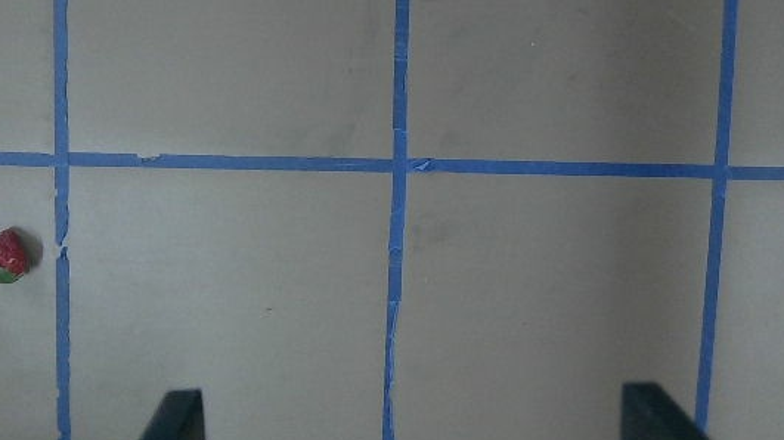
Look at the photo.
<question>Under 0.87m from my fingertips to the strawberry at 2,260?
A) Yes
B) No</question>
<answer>A)</answer>
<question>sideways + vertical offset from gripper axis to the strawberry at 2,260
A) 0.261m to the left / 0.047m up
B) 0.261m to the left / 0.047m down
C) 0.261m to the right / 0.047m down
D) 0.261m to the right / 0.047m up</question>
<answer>B)</answer>
